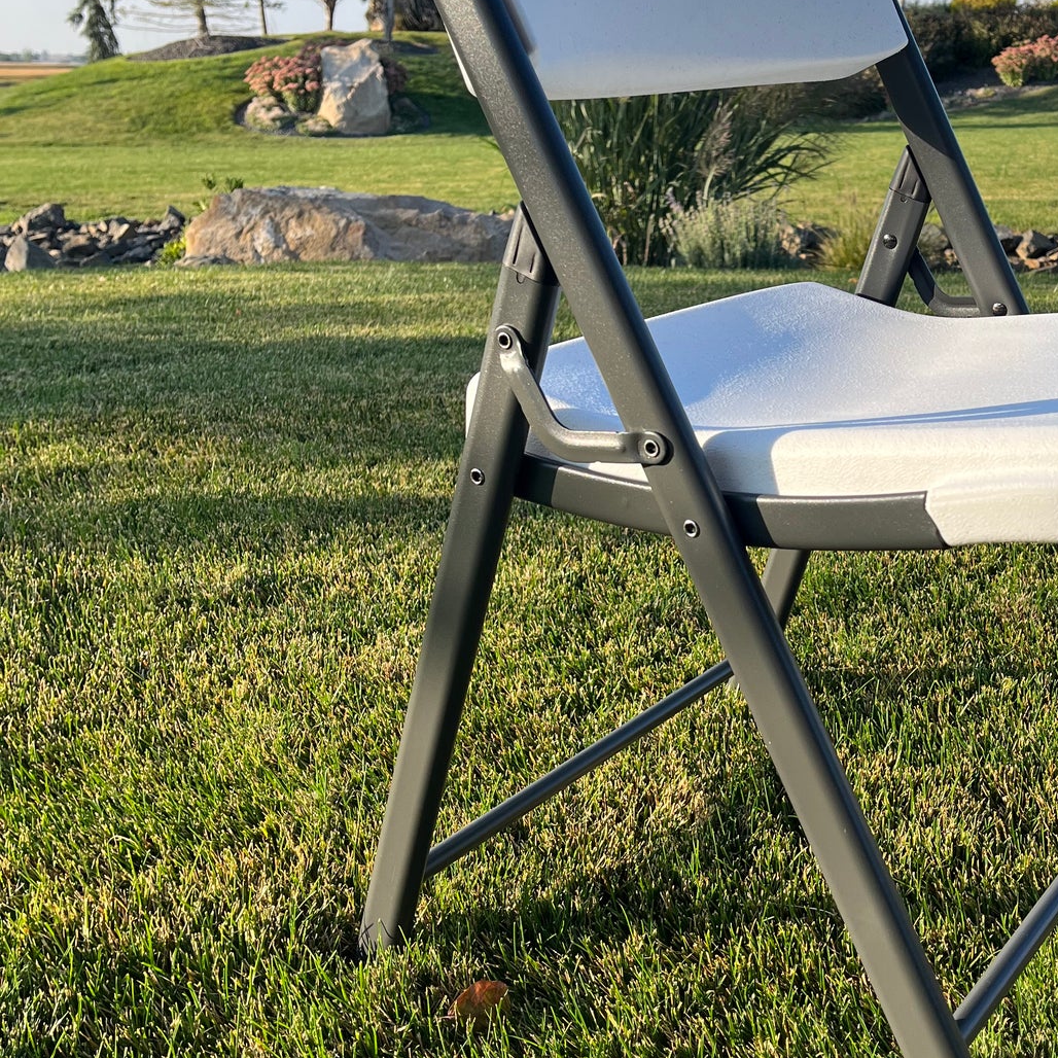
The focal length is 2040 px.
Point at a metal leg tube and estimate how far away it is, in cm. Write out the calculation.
Location: (457, 613)
Edge pixels: (379, 947), (540, 257)
Span in pixels = sqrt((540 - 379)**2 + (947 - 257)**2) = 709 px
True span ~ 39.8 cm
Distance = focal length * true span / span in pixels = 2040 * 39.8 / 709 = 114.5 cm
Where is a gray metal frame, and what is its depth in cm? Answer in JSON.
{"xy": [693, 504], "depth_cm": 99.5}
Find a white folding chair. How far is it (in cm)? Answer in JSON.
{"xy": [778, 395], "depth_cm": 119.5}
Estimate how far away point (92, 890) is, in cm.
132.1
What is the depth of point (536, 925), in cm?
129.1
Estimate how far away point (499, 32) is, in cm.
101.2
